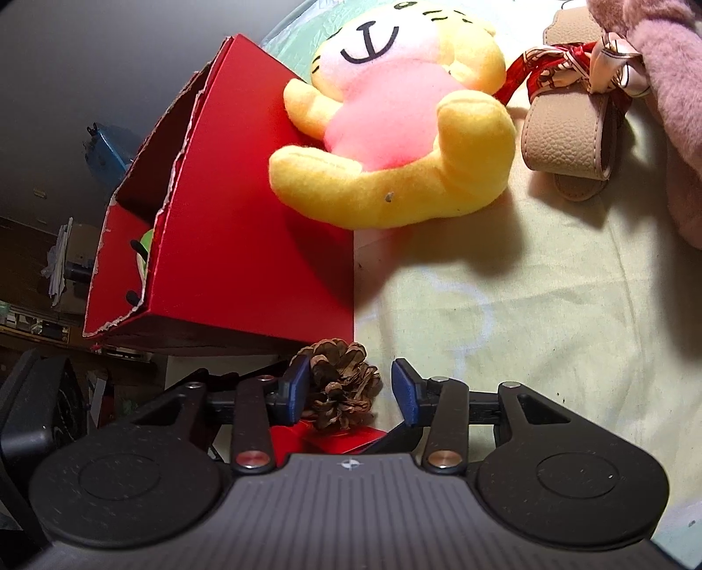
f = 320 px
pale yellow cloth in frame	1
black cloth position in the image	no black cloth visible
